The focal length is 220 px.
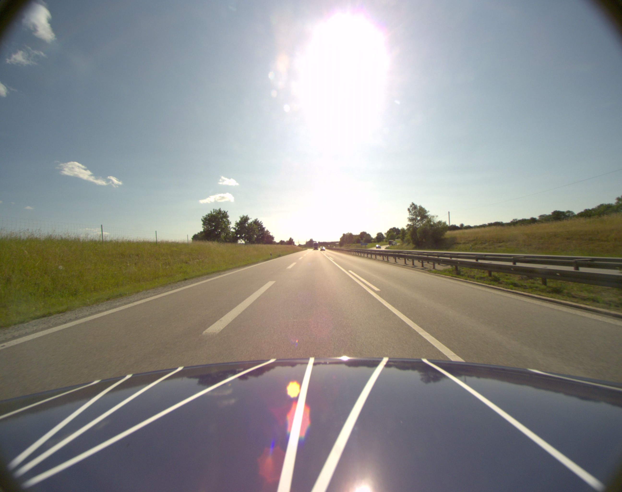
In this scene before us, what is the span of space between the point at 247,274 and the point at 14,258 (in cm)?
975

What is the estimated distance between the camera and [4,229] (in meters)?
10.6

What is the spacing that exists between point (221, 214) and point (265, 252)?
449 inches

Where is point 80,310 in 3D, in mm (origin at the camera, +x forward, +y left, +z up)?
(6727, 7144, -1908)

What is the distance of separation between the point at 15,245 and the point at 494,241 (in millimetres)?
46463

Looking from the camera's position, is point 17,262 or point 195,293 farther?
point 17,262

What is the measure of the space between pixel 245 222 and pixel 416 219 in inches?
1786

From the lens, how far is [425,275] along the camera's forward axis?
11.3 m

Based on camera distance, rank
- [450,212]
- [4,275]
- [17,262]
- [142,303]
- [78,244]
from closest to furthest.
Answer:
[142,303] → [4,275] → [17,262] → [78,244] → [450,212]

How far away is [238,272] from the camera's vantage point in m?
15.5

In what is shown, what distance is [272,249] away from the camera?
56.5 meters

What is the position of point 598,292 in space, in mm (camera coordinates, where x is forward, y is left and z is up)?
(4883, -6401, -985)

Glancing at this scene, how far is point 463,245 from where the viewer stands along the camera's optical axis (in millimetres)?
37796

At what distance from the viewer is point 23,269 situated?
28.7 feet

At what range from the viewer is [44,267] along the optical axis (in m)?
9.47

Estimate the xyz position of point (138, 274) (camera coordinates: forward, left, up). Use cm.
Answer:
(1279, 1014, -153)

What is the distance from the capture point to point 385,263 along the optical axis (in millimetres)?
19056

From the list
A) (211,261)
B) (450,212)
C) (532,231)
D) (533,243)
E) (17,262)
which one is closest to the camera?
(17,262)

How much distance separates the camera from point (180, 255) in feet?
65.4

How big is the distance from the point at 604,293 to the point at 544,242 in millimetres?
28593

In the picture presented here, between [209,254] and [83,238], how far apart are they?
1009 centimetres

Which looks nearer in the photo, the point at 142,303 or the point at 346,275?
the point at 142,303
